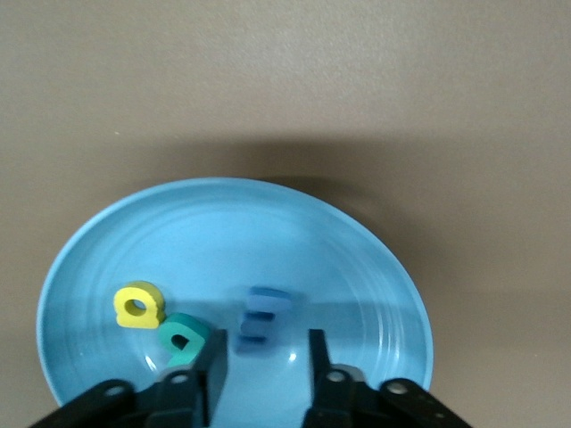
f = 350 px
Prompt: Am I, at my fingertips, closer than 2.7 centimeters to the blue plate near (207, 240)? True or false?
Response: False.

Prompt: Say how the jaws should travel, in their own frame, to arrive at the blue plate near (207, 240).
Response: Left: 3.0 centimeters, up: 5.0 centimeters and forward: 1.3 centimeters.

